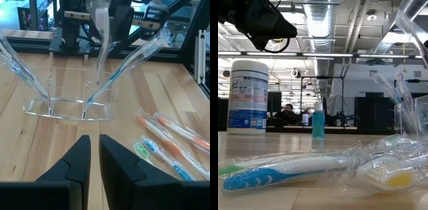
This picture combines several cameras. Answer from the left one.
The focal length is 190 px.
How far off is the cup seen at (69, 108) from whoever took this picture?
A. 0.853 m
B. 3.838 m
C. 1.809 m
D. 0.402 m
D.

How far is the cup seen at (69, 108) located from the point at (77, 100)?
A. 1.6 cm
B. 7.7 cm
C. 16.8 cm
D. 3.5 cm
D.

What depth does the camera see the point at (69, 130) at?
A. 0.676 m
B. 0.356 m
B.

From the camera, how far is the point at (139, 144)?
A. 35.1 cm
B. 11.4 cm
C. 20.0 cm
A.

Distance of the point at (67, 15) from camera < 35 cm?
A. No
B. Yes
A.

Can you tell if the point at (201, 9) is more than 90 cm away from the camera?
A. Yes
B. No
B.

